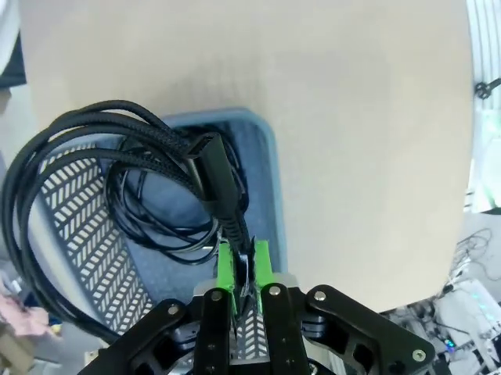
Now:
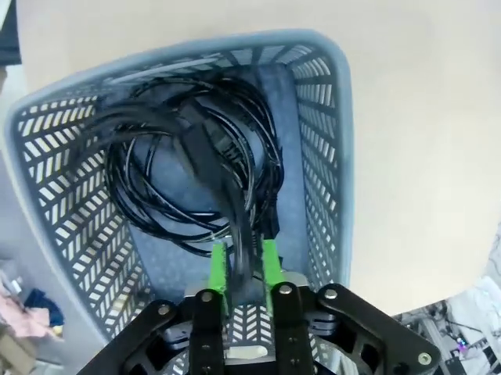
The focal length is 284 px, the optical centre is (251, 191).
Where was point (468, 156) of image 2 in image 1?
[421, 179]
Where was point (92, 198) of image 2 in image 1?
[95, 216]
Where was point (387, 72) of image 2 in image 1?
[339, 110]
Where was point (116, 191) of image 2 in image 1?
[114, 210]
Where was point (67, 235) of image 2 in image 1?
[76, 247]
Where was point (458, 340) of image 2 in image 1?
[446, 341]
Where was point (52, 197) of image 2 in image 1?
[64, 218]
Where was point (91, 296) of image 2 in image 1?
[94, 295]
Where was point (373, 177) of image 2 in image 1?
[327, 199]
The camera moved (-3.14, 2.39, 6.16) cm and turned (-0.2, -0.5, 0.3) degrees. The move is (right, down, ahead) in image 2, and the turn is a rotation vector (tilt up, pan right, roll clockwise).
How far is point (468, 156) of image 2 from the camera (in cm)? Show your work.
Match in image 1: (421, 179)
Lens distortion: too large to triangulate
Depth: about 27.5 cm
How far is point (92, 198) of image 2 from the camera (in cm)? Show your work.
Match in image 1: (95, 216)
Lens distortion: too large to triangulate
Depth: about 24.5 cm
